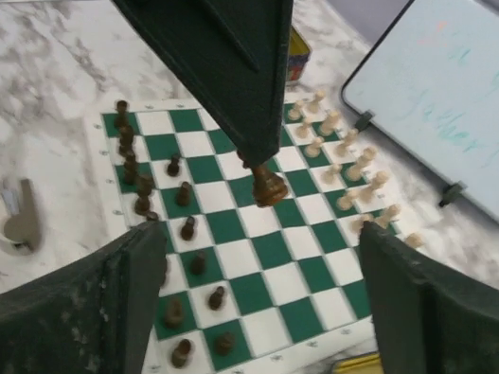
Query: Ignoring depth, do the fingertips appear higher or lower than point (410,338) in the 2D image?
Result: Higher.
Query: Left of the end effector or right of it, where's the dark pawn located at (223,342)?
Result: Left.
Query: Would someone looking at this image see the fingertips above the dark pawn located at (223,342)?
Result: Yes.
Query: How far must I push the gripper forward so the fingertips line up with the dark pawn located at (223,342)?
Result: 0.031 m.
